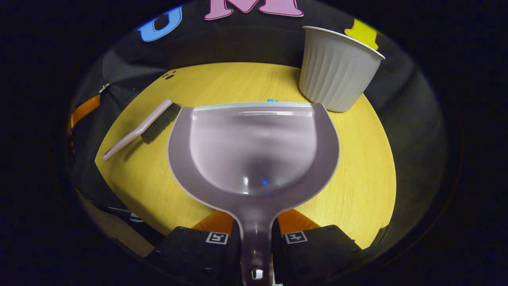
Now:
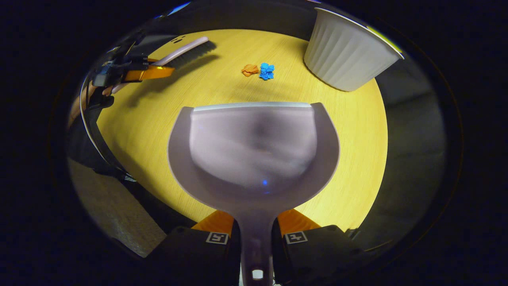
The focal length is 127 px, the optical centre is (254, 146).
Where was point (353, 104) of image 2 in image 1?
[352, 122]
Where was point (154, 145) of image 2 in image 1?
[166, 192]
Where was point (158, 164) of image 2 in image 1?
[175, 213]
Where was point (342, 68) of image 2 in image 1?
[338, 91]
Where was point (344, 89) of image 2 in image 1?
[341, 110]
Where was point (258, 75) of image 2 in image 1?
hidden
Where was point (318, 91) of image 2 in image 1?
hidden
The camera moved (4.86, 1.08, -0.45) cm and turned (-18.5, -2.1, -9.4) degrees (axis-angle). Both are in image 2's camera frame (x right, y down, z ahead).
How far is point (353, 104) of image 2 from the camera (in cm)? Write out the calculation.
In image 1: (352, 122)
Lens distortion: too large to triangulate
Depth by eye ≈ 25.1 cm
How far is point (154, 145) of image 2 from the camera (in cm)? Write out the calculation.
In image 1: (166, 192)
Lens distortion: too large to triangulate
Depth by eye ≈ 22.3 cm
